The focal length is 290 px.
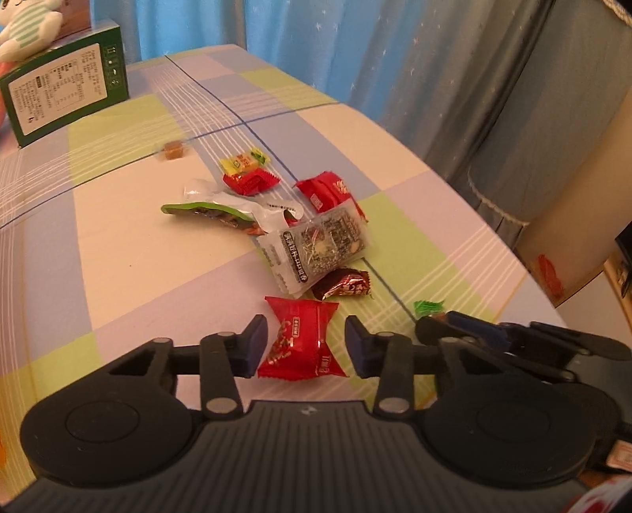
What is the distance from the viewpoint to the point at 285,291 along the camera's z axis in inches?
7.74

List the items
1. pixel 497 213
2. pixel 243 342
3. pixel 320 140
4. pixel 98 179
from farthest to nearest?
pixel 497 213
pixel 320 140
pixel 98 179
pixel 243 342

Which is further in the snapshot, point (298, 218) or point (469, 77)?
point (469, 77)

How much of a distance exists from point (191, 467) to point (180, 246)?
208 millimetres

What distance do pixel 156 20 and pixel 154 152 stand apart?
55.5 cm

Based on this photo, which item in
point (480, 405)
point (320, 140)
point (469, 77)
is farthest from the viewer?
point (469, 77)

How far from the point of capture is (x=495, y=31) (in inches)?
27.06

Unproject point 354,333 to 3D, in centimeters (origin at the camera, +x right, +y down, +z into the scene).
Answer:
(1.9, 3.5, 11.9)

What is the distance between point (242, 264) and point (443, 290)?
0.173 m

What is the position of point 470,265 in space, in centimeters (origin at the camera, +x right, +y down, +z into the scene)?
(16.1, 1.6, 26.3)

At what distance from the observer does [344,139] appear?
35.5 centimetres

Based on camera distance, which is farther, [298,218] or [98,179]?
[98,179]

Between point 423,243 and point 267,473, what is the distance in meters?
0.261

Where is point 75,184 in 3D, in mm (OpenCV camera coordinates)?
(-256, -72, 244)

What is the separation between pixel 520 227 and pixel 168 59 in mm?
1374

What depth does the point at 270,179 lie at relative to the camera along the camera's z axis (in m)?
0.275

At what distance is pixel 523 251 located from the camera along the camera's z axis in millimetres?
1161

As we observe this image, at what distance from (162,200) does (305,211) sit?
13.6 cm

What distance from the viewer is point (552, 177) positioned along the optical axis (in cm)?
80.0

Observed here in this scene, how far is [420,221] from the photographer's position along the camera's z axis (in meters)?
0.286

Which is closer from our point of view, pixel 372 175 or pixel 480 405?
pixel 480 405

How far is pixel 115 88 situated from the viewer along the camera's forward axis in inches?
12.93

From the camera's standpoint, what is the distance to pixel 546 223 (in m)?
1.014
